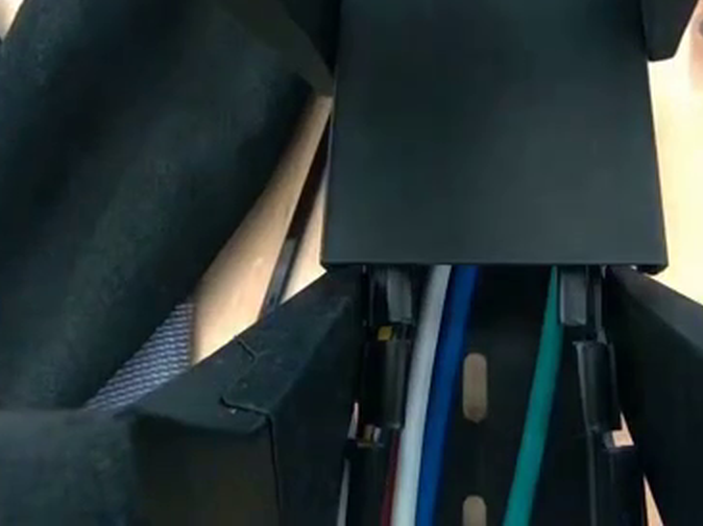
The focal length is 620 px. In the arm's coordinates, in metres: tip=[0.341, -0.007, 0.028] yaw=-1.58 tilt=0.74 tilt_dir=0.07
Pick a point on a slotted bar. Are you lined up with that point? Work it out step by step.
Slotted bar: at (504, 363)
Spot straight below the gripper: (494, 295)
Gap right in the picture ≈ 0.002 m
Gap up in the picture ≈ -0.009 m
Picture right, in the arm's axes = (cos(yaw), sin(yaw)) = (cos(-1.58), sin(-1.58)) = (-0.009, -1.000)
Picture up, in the arm's axes = (-sin(yaw), cos(yaw)) = (1.000, -0.009)
Move = gap right × picture right + gap up × picture up = 0.002 × (-0.009, -1.000) + (-0.009) × (1.000, -0.009) = (-0.009, -0.002) m
Goal = tip + move = (0.341, -0.007) + (-0.009, -0.002) = (0.332, -0.009) m
Length of the move = √((-0.009)² + (-0.002)²) = 0.009 m
Lined up (within 0.02 m)? 0.009 < 0.02, so yes
